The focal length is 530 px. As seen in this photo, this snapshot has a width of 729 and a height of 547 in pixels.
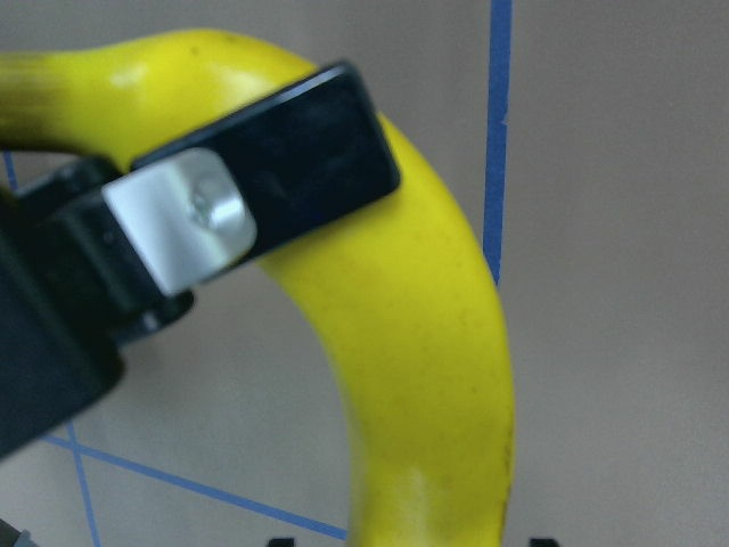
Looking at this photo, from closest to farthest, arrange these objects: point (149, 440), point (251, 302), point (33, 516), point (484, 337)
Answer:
1. point (484, 337)
2. point (251, 302)
3. point (149, 440)
4. point (33, 516)

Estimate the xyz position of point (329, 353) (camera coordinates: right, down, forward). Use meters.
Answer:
(-0.006, 0.015, 0.097)

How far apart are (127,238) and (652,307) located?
0.256 m

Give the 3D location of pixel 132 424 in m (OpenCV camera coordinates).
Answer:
(-0.207, 0.136, 0.468)

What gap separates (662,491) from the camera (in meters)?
0.284

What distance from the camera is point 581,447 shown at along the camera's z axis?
29.6 centimetres

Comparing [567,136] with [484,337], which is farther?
[567,136]

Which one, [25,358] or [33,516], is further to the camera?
[33,516]

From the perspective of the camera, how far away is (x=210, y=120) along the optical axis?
0.084 m

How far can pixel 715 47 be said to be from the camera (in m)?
0.220

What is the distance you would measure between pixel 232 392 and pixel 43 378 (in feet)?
1.140

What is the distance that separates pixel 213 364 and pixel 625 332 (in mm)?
285

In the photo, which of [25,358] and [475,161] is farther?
[475,161]

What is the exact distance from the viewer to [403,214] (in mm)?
86

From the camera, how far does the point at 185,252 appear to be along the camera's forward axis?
0.077 m

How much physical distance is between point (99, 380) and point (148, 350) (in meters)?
0.387

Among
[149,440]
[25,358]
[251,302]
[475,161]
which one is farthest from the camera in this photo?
[149,440]

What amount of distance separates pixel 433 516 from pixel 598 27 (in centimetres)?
22.7

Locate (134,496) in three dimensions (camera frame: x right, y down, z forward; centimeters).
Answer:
(-21.9, 21.4, 49.8)

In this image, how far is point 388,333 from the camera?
0.293ft

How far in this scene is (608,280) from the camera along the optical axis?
0.869ft

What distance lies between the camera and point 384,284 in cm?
8.7

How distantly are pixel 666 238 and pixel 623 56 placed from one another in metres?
0.086
